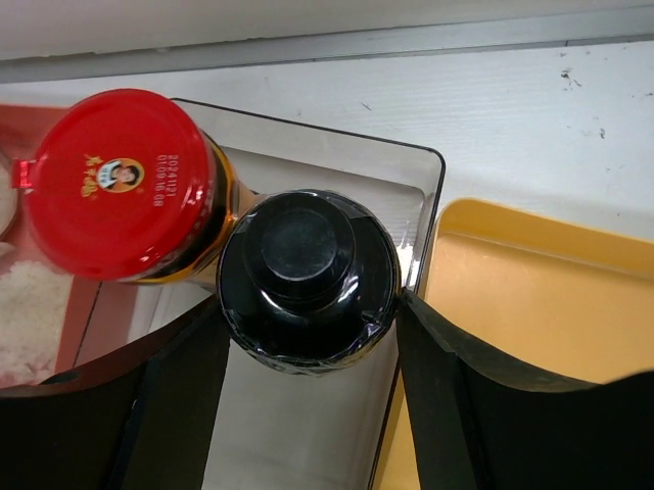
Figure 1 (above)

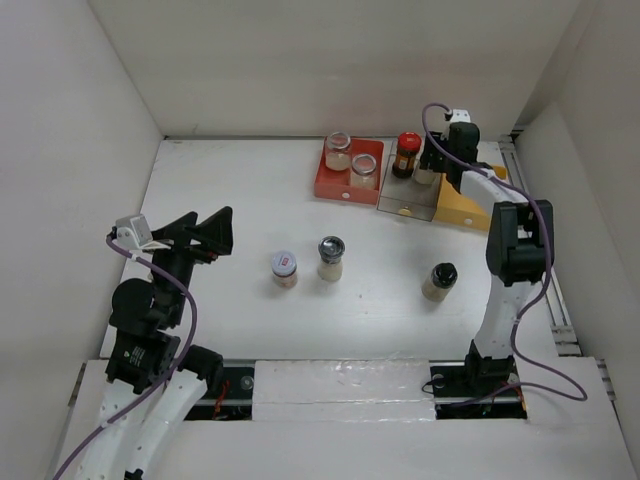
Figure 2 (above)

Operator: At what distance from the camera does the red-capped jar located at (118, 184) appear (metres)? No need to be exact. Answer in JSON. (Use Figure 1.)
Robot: {"estimate_m": 0.13}
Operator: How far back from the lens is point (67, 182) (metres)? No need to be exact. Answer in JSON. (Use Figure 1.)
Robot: {"estimate_m": 0.13}
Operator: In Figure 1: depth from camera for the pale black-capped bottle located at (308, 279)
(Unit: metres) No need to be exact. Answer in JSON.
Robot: {"estimate_m": 0.11}
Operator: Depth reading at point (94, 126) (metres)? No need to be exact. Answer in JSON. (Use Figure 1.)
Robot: {"estimate_m": 0.13}
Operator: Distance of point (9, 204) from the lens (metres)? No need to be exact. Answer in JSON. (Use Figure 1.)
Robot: {"estimate_m": 0.27}
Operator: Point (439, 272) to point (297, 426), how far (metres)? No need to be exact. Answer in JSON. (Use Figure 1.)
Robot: {"estimate_m": 0.13}
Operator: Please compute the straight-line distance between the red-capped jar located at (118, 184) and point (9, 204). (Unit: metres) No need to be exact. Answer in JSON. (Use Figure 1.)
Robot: {"estimate_m": 0.20}
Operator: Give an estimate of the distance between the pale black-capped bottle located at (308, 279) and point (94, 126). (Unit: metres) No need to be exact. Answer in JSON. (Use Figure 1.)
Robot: {"estimate_m": 0.09}
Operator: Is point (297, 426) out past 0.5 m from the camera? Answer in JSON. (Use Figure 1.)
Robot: {"estimate": false}
